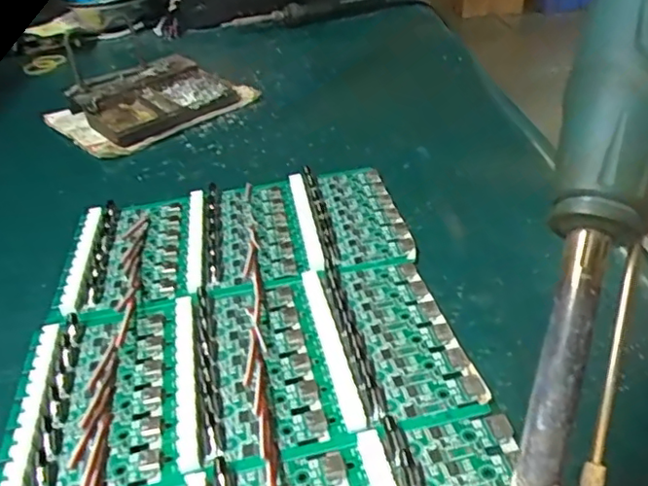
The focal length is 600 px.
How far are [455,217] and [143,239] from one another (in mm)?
184

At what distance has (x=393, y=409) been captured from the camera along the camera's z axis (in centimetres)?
23.6

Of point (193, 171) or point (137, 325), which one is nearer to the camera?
point (137, 325)

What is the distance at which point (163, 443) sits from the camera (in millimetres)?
231

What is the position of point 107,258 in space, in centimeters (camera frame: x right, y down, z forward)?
(-12.2, 0.8, 33.6)

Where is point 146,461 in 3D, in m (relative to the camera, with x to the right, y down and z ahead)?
(-0.067, 0.082, 0.226)

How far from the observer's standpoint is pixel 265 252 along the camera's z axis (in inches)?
12.86

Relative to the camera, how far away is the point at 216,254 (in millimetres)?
324

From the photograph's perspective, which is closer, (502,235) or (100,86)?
(502,235)

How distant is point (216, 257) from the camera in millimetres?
323

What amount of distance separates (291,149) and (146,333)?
19.8 centimetres

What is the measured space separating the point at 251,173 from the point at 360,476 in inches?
9.67

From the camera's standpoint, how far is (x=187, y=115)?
47.8 centimetres

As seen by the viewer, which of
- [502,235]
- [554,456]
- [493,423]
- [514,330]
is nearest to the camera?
[554,456]

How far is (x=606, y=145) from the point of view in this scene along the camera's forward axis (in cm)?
17.9

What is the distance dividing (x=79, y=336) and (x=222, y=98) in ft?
0.886

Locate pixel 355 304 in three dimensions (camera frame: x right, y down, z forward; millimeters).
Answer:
(15, 30, 288)

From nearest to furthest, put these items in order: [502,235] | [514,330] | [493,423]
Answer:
[493,423] → [514,330] → [502,235]

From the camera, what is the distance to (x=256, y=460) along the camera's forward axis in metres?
0.221

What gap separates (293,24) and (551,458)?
0.586 m

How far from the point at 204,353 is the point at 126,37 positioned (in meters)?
0.527

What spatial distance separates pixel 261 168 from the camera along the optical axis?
16.37 inches

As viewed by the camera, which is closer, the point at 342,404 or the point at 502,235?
the point at 342,404
